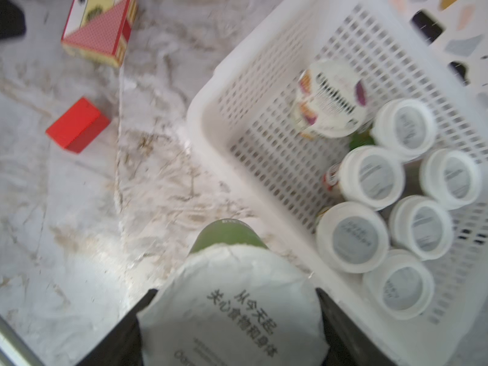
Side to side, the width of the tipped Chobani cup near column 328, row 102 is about 3.6 inches.
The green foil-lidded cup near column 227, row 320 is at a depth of 2.7 inches.
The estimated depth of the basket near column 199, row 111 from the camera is 7.4 inches.
